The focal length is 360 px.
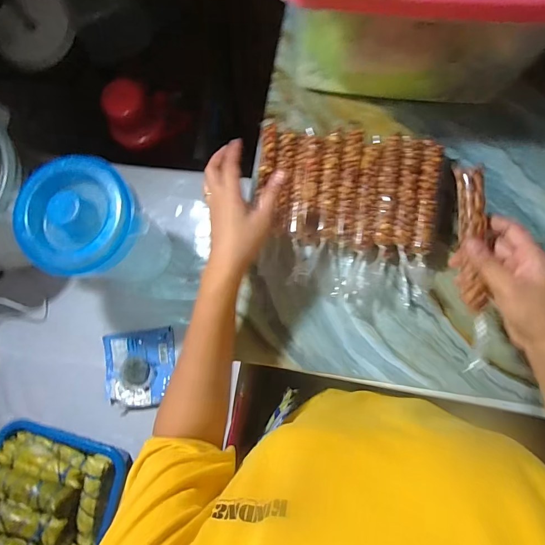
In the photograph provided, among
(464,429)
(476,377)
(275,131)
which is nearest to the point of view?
(464,429)

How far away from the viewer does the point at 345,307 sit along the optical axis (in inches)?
18.87

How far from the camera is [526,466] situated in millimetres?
262

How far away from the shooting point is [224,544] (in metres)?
0.228

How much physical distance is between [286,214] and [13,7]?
3.083 ft

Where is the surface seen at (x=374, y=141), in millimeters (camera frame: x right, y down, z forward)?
(135, -175, 497)

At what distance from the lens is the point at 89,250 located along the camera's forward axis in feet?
1.622

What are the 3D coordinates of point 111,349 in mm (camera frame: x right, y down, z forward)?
(-303, 145, 673)

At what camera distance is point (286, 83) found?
0.546m

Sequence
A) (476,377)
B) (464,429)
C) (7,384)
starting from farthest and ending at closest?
(7,384)
(476,377)
(464,429)

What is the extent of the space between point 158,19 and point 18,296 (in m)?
0.732

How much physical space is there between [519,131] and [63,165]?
63.4 centimetres

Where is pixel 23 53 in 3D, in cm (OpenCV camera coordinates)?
(-63.3, -55.4, 91.9)

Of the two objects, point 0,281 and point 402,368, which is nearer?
point 402,368

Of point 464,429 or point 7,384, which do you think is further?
point 7,384

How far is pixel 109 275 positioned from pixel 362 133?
1.704 feet

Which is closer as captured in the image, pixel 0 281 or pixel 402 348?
pixel 402 348

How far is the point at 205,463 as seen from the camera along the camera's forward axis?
0.354 metres

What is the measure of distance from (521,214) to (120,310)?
2.247ft

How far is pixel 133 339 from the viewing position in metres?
0.677

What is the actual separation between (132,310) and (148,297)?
1.58 inches

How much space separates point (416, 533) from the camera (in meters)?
0.213

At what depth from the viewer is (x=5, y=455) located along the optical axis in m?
0.547
